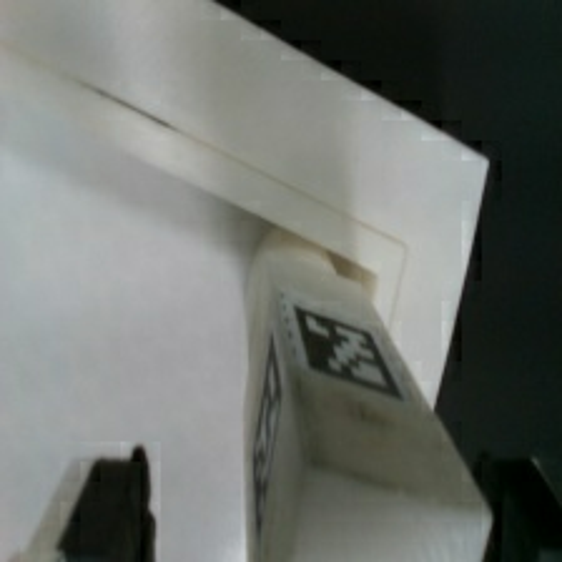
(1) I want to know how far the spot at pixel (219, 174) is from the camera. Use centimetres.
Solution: Looks like 10.8 cm.
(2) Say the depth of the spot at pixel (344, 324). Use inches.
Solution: 3.7 in from the camera.
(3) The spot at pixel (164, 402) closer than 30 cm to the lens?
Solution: Yes
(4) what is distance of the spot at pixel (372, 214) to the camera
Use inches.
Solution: 4.6 in from the camera.
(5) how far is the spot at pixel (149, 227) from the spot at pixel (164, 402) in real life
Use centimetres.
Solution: 3.6 cm or so.
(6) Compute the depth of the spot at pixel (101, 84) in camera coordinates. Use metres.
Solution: Around 0.100 m.
